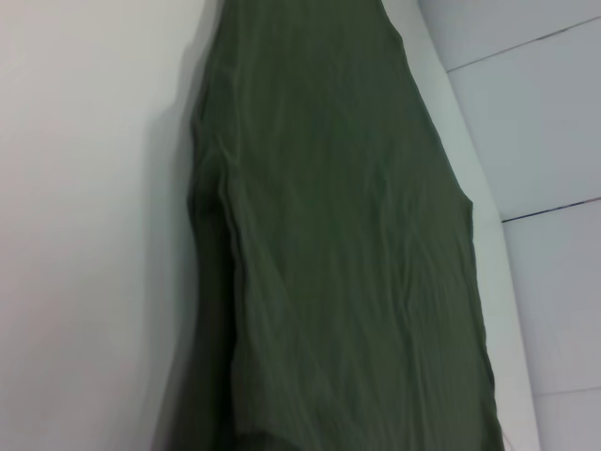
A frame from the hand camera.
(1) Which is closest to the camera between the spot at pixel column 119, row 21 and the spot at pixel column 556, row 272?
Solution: the spot at pixel column 119, row 21
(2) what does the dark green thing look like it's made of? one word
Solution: Fabric
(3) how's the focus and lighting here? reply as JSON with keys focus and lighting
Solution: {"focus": "soft", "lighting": "dim"}
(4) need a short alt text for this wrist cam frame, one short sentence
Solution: A rumpled dark green cloth lies across a pale surface.
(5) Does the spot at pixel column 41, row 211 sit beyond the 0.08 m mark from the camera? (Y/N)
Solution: Y
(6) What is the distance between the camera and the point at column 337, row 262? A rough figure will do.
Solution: roughly 0.33 m
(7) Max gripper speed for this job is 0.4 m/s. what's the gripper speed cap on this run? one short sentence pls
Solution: The gripper speed is capped at 0.4 m/s.
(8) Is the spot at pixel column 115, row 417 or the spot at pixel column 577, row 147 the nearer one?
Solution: the spot at pixel column 115, row 417
